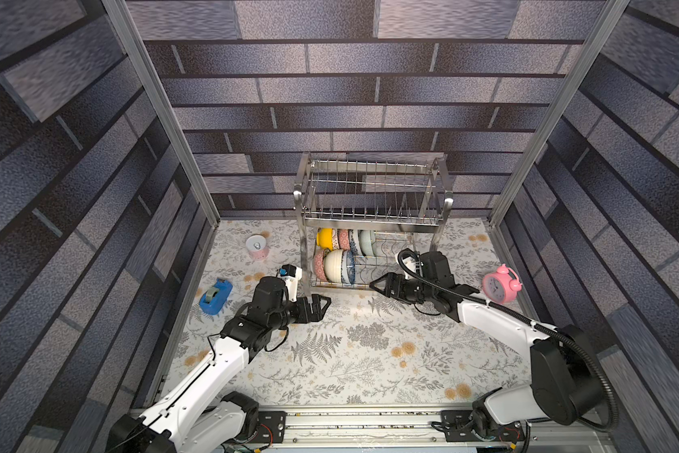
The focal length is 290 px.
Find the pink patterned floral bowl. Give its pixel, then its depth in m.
(318, 258), 0.943 m
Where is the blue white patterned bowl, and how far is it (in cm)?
(357, 239), 99.9 cm
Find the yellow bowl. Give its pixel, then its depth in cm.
(324, 236), 102.4 cm
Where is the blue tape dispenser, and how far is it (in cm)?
(217, 296), 96.1 cm
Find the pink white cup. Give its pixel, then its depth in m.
(256, 244), 1.077 m
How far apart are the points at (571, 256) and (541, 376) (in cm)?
57.1
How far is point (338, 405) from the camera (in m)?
0.795
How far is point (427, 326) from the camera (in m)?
0.935
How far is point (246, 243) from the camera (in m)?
1.082
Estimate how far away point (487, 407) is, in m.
0.645
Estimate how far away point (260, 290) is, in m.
0.608
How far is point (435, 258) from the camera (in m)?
0.696
